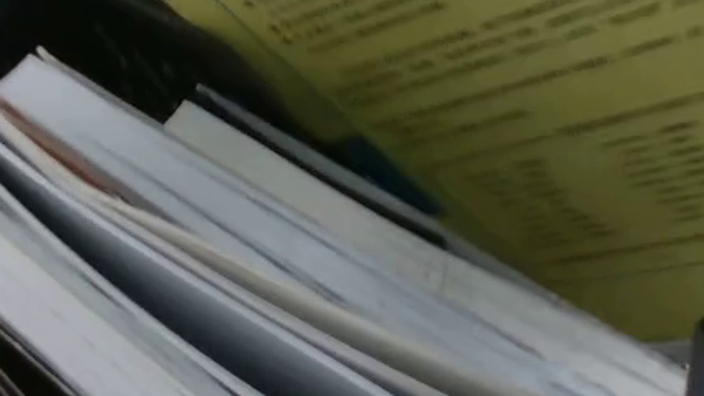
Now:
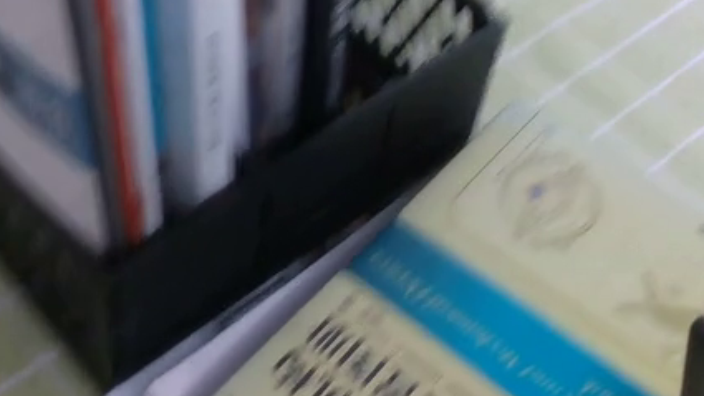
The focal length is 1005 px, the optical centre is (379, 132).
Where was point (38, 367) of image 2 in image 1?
out of view
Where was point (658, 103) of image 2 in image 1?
out of view
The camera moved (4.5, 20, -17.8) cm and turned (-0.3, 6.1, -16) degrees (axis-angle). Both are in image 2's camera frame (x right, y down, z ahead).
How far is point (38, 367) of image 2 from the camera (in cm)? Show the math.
Match in image 1: out of view, so can't triangulate
Estimated depth ≈ 49.6 cm
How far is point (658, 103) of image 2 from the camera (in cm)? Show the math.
Match in image 1: out of view, so can't triangulate
Estimated depth ≈ 64.5 cm
